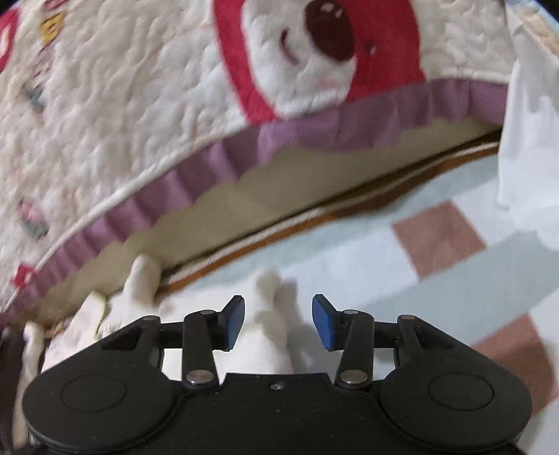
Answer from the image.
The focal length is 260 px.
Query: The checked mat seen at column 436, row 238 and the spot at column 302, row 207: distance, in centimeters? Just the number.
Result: 14.7
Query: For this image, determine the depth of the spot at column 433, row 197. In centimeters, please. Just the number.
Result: 22.3
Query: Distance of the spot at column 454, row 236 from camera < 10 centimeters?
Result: No
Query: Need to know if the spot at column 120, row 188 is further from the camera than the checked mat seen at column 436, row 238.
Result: Yes
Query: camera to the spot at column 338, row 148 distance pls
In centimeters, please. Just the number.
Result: 20.0
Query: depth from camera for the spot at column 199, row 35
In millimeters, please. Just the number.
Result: 152
